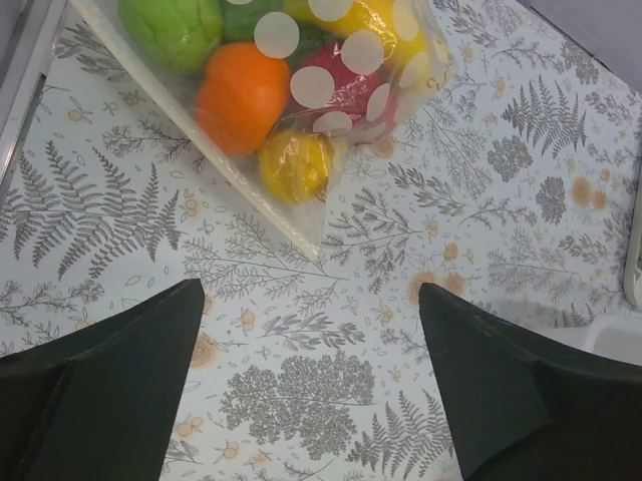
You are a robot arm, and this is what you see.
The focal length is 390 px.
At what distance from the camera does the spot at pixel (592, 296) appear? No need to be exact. 54 centimetres from the camera.
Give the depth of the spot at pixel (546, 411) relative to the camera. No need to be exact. It's about 7 centimetres away.
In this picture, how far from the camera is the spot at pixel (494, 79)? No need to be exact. Maybe 46 centimetres.
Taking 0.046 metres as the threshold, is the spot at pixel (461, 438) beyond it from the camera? yes
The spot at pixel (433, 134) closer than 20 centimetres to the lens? no
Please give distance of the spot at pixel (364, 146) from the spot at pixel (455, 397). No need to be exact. About 31 centimetres.
